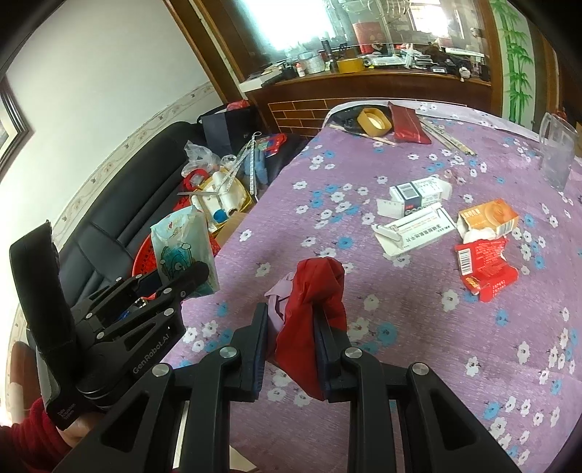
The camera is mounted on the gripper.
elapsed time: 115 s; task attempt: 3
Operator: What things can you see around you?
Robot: I can see a flowered tablecloth with small boxes and packets on it, a red packet at my gripper, another black gripper holding a pale packet, a black sofa, and a cluttered ledge by a window.
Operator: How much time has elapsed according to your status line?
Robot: The elapsed time is 115 s.
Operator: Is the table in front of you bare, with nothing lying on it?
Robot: No, several packets and boxes are lying on it.
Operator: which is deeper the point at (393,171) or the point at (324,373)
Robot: The point at (393,171).
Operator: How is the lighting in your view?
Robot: Bright, with glare near the window.
